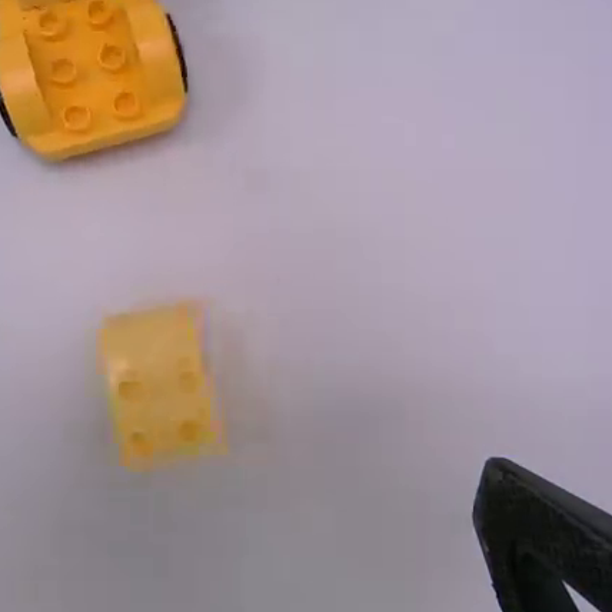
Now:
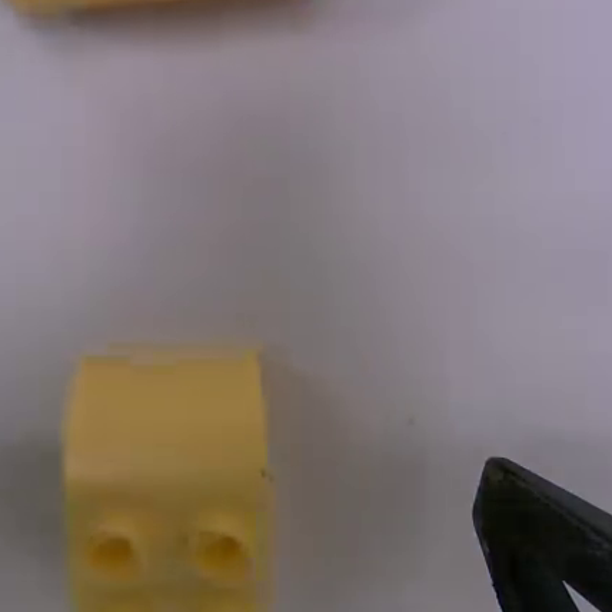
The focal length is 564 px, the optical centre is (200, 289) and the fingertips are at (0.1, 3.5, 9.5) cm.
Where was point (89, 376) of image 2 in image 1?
[109, 326]
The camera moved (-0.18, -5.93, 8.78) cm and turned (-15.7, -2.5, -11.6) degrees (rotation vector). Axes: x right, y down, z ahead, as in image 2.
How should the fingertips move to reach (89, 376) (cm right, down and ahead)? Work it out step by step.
In image 1: (109, 326)
Lens distortion: small
Corrected for the turn = (109, 326) rotated by (15.7, 2.5, 11.6) degrees = (142, 154)
Parallax in y = 154 - 376 = -222 px
Pixels from centre = 154 - 289 = -135 px
Depth = (focal length * move down - pixels from centre * move ahead) / parallax = (564 * (-5.93) - (-135) * 8.78) / (-222) = (-3344.52 - (-1185.3)) / (-222) = -2159.22 / (-222) = 9.7 cm
Right of the camera = (x - centre x) * depth / focal length = (89 - 200) * 9.7 / 564 = -1.9 cm
Down from the camera = (y - centre y) * depth / focal length = (376 - 289) * 9.7 / 564 = 1.5 cm
Offset = (right, down, depth) - fingertips = (-1.9, 1.5, 9.7) - (0.1, 3.5, 9.5) = (-2.0, -2.0, 0.2) cm
If I closed now, would that point be between the fingertips? maybe
